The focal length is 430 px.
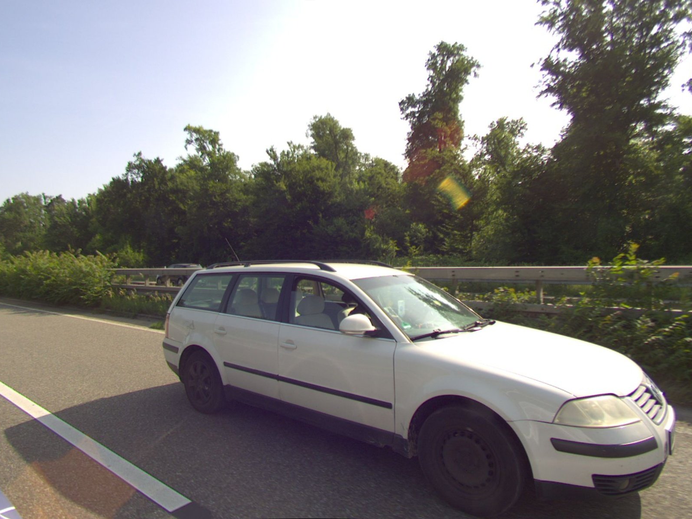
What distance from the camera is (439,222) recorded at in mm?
47765

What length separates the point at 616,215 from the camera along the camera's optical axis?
3061 cm

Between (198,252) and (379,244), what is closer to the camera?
(379,244)

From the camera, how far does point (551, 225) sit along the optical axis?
33.4m

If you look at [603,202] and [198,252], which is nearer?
[603,202]

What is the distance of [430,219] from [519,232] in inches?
524

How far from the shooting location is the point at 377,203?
47.0 meters

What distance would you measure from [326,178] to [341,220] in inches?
199

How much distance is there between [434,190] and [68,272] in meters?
33.3

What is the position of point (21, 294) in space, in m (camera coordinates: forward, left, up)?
(18.30, 14.54, -1.54)

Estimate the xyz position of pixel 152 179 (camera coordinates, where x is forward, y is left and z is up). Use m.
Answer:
(58.00, 26.98, 10.84)

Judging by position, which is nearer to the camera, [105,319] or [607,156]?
[105,319]

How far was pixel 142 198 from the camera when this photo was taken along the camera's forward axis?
5832cm

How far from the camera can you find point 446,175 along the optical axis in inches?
1644

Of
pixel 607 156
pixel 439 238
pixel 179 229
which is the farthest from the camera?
pixel 179 229

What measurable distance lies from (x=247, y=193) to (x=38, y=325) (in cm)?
5154

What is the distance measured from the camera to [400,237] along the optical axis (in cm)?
4398

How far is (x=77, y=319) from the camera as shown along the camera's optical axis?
11.8 meters

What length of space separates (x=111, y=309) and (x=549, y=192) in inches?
1267

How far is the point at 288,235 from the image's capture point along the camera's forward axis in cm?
4612

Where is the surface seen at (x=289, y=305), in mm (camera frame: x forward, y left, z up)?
(5329, 702, -552)

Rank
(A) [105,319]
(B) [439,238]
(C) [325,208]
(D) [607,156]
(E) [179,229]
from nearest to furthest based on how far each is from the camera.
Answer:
(A) [105,319] < (D) [607,156] < (B) [439,238] < (C) [325,208] < (E) [179,229]

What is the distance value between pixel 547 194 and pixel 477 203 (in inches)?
373
